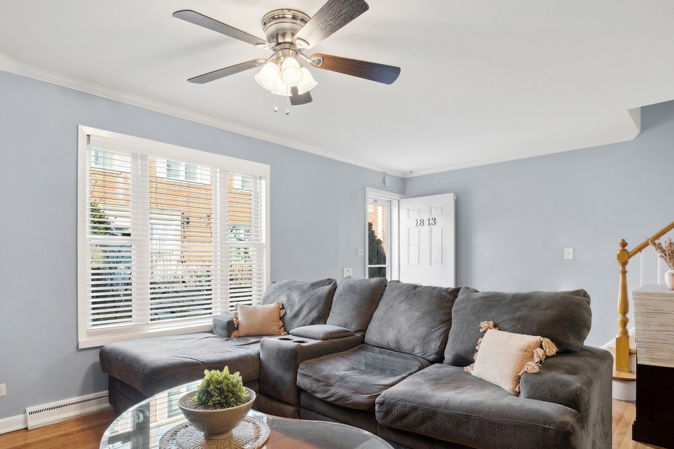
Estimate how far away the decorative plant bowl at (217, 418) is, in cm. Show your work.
Edges: (178, 402), (256, 397)
Actual size ≈ 27.6 cm
Size in pixels = √((256 - 178)² + (402 - 397)²) = 78 px
Focal length ≈ 390 px
Distance = focal length · actual size / size in pixels = 390 · 27.6 / 78 = 138.0 cm
